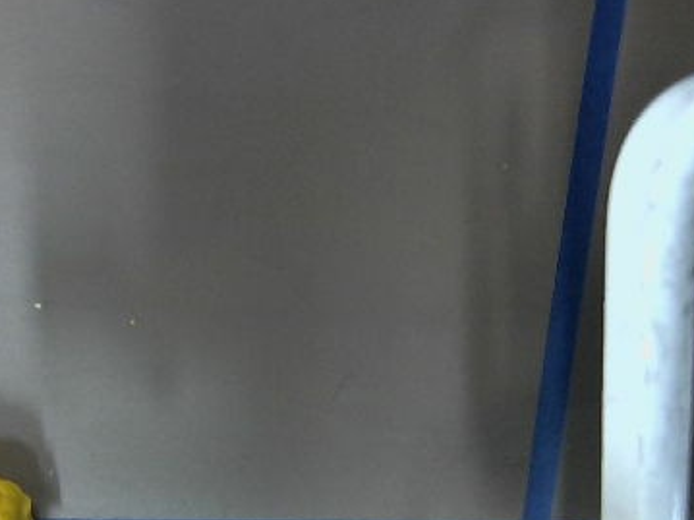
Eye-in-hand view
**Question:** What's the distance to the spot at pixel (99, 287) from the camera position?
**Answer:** 252 mm

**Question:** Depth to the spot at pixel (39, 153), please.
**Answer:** 243 mm

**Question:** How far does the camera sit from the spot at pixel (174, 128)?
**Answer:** 250 mm

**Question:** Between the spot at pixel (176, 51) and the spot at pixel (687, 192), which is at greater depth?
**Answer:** The spot at pixel (176, 51)

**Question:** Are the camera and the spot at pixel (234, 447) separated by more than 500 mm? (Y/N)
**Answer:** N

